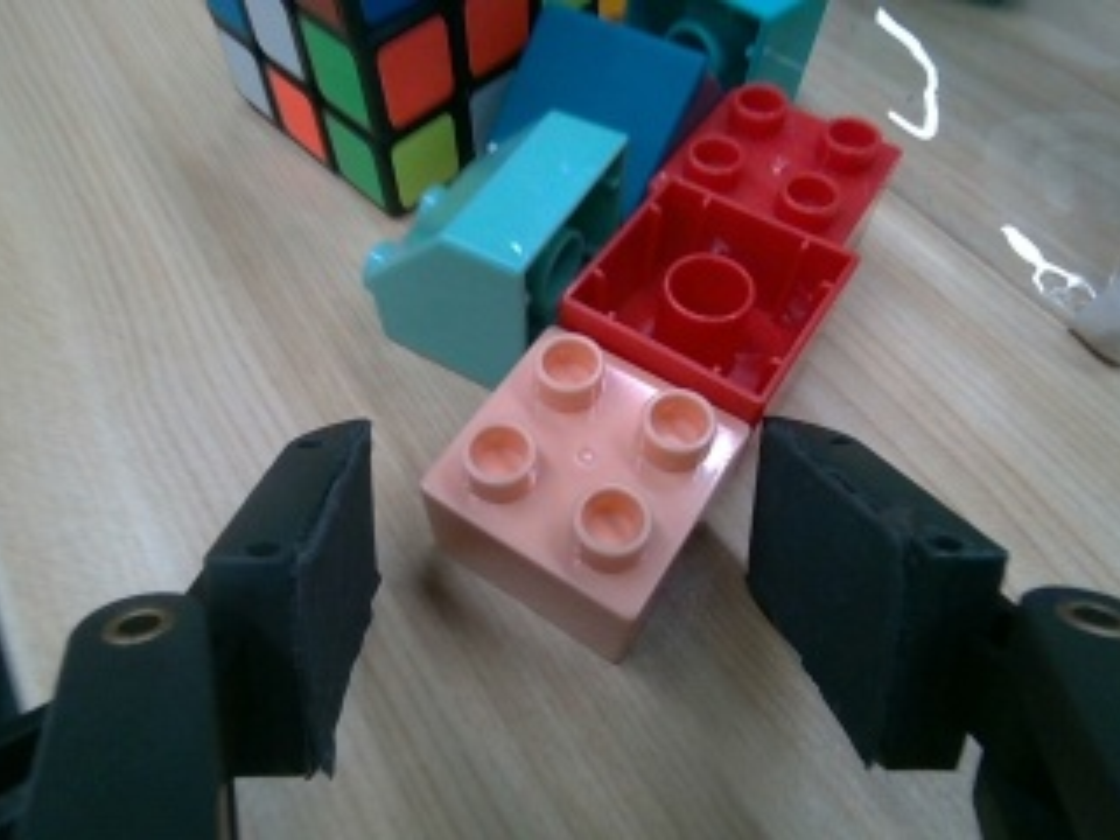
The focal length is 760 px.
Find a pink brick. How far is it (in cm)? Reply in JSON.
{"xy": [582, 488], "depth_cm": 9.7}
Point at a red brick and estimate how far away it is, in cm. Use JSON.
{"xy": [705, 306], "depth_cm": 11.6}
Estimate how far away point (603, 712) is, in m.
0.10
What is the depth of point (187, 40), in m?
0.18
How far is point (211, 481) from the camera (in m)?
0.12
